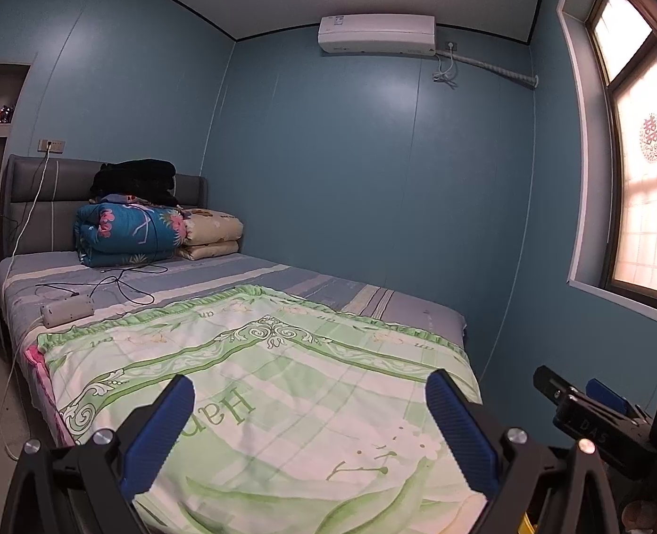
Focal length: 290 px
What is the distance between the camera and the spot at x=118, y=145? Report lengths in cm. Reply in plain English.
The spot at x=118, y=145 sits 161.6 cm from the camera.
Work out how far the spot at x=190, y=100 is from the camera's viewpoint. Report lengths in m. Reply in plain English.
The spot at x=190, y=100 lies at roughly 2.119 m from the camera.
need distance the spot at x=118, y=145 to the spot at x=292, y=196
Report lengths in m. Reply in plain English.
Straight-line distance, the spot at x=118, y=145 to the spot at x=292, y=196: 1.449 m.
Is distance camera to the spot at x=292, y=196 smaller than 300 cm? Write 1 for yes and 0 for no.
1
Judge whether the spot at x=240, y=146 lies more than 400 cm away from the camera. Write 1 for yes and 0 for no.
0
